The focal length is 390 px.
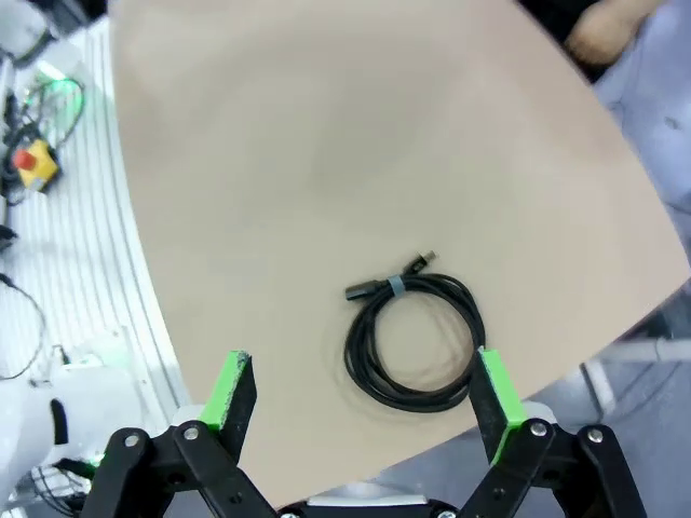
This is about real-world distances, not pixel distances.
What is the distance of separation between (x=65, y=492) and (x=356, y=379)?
0.67m

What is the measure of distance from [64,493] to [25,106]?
2.795 ft

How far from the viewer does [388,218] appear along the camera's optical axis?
398 mm

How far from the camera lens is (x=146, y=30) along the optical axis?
0.51 m

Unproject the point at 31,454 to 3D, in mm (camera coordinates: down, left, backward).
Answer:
(216, 364, -307)

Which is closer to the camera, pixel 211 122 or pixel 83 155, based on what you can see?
pixel 211 122

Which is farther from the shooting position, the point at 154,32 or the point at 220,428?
the point at 154,32

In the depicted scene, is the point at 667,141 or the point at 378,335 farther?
the point at 667,141

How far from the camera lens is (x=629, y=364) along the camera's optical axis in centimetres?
110.1

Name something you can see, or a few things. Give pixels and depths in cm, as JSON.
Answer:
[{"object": "coil", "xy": [412, 340], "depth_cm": 37.3}]

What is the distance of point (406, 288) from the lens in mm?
374

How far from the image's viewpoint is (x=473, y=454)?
3.696 ft

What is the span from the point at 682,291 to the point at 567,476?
3.513ft

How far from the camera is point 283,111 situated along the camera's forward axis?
438mm

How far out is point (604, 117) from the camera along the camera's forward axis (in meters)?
0.40

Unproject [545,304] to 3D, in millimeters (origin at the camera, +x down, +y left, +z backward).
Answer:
(38, -203, -364)

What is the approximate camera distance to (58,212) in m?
0.63

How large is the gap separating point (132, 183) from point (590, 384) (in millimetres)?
1397
